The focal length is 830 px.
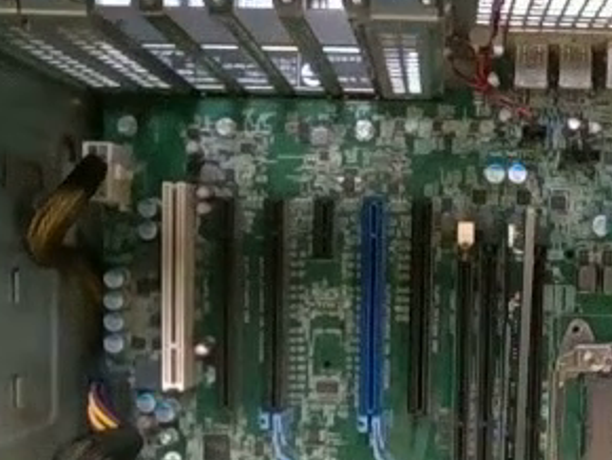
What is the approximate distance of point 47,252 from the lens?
0.31m

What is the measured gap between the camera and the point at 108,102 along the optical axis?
375 mm

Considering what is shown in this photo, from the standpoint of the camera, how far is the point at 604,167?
1.120ft

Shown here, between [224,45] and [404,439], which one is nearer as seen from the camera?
[224,45]

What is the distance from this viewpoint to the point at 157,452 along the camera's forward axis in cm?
36.4

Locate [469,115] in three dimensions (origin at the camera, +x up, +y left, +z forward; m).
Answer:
(0.048, -0.069, 0.352)

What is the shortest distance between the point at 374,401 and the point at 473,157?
0.11 meters

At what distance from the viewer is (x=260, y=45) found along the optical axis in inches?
11.48

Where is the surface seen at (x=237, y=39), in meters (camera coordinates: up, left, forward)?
(0.061, 0.021, 0.285)

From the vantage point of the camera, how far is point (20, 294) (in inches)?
12.57

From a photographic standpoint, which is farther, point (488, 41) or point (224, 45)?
point (488, 41)

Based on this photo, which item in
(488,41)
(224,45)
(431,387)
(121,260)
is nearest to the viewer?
(224,45)

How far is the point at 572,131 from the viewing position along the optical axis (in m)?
0.34

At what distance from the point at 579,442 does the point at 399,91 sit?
0.17 m

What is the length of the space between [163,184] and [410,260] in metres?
0.10

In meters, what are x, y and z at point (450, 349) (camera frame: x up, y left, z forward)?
(-0.051, -0.061, 0.347)

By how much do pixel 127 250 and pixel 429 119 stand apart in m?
0.14

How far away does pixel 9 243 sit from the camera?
12.30 inches

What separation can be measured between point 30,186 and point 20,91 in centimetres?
3.4

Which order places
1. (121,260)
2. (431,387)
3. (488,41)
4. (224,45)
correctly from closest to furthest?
1. (224,45)
2. (488,41)
3. (431,387)
4. (121,260)

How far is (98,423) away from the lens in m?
0.33

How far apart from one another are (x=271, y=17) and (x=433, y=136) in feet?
0.38

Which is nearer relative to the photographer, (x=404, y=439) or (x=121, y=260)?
(x=404, y=439)
